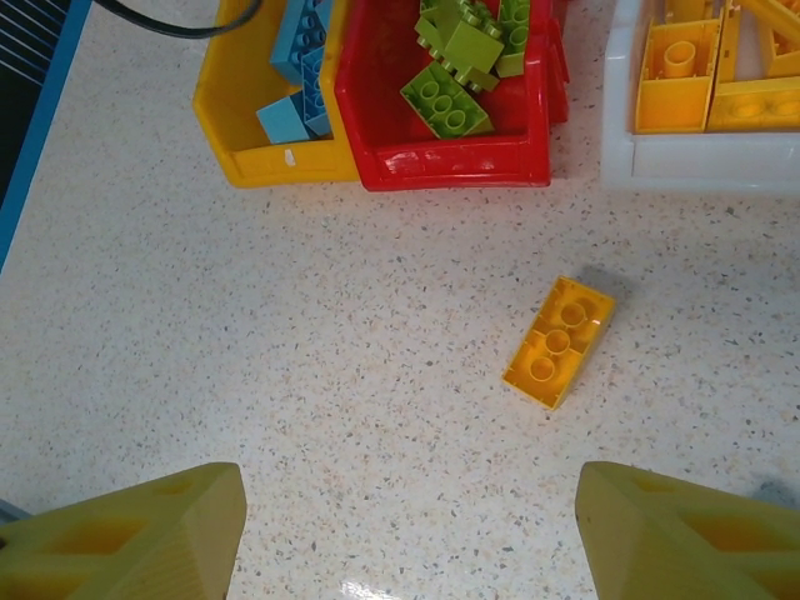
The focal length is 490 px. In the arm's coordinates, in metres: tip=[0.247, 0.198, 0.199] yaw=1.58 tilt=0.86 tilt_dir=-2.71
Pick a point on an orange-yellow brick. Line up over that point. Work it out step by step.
Orange-yellow brick: pixel (559, 339)
Where the gripper would land: (564, 467)
Gap right in the image ≈ 0.008 m
Gap up in the image ≈ 0.063 m
Image right, in the arm's axes = (cos(yaw), sin(yaw)) = (cos(1.58), sin(1.58)) = (-0.009, 1.000)
Image up, in the arm's axes = (-sin(yaw), cos(yaw)) = (-1.000, -0.009)
Move = gap right · image right + gap up · image up = 0.008 · (-0.009, 1.000) + 0.063 · (-1.000, -0.009) = (-0.063, 0.007) m
Target = tip + move = (0.247, 0.198) + (-0.063, 0.007) = (0.184, 0.205) m
Length of the move = √((-0.063)² + 0.007²) = 0.063 m
Lined up before the move (within 0.02 m)? 0.063 ≥ 0.02, so no
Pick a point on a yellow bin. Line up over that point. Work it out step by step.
Yellow bin: pixel (269, 164)
Where the gripper would land: (564, 467)
Gap right in the image ≈ -0.177 m
Gap up in the image ≈ 0.209 m
Image right, in the arm's axes = (cos(yaw), sin(yaw)) = (cos(1.58), sin(1.58)) = (-0.009, 1.000)
Image up, in the arm's axes = (-sin(yaw), cos(yaw)) = (-1.000, -0.009)
Move = gap right · image right + gap up · image up = -0.177 · (-0.009, 1.000) + 0.209 · (-1.000, -0.009) = (-0.207, -0.179) m
Target = tip + move = (0.247, 0.198) + (-0.207, -0.179) = (0.040, 0.019) m
Length of the move = √((-0.207)² + (-0.179)²) = 0.274 m
Lined up before the move (within 0.02 m)? 0.274 ≥ 0.02, so no
